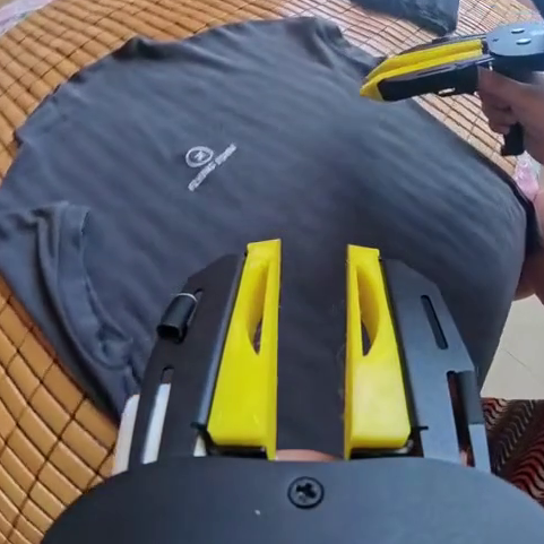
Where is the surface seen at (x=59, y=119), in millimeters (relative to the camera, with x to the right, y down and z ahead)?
(-295, -193, 350)

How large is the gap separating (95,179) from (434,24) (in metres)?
0.68

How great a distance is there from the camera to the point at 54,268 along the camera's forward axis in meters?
0.29

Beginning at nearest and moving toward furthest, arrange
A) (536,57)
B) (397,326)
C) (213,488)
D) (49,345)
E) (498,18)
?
(213,488), (397,326), (536,57), (49,345), (498,18)

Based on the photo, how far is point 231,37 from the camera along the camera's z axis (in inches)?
16.52

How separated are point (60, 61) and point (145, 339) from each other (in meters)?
0.48

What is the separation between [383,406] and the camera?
0.217 ft

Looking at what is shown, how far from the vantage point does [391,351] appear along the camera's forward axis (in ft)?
0.26

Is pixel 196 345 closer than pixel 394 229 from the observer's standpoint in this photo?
Yes

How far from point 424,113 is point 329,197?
0.738ft

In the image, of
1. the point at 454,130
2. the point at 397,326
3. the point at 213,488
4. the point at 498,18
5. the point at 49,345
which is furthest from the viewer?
the point at 498,18

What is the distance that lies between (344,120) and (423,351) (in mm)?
373

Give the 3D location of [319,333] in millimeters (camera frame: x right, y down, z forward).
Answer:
(44, 58, 294)

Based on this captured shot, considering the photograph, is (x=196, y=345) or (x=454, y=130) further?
(x=454, y=130)

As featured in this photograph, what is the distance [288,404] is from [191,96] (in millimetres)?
379

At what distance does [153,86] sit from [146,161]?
132 millimetres

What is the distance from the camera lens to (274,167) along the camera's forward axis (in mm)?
344

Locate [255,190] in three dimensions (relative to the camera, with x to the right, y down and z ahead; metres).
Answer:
(-0.019, -0.086, 0.334)

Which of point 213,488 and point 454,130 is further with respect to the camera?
point 454,130

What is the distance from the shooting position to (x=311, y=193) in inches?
13.28

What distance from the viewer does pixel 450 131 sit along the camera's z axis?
388 mm

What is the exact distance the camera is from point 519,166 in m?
0.40

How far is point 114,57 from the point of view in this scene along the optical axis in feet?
1.27
